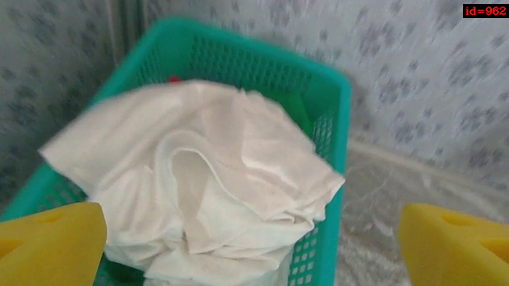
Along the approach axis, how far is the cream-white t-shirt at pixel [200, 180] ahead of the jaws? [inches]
5.6

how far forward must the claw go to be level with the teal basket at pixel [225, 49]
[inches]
14.1

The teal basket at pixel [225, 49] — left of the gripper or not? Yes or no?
Yes

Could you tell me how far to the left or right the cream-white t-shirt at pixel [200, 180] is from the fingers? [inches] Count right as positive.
-1.6

